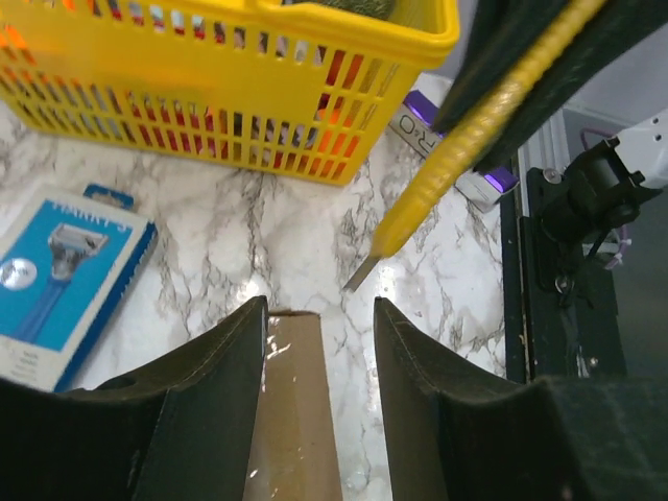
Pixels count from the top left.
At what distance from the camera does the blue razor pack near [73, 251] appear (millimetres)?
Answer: Approx. 392 millimeters.
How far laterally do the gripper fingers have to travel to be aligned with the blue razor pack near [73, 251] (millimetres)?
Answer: Left by 248 millimeters.
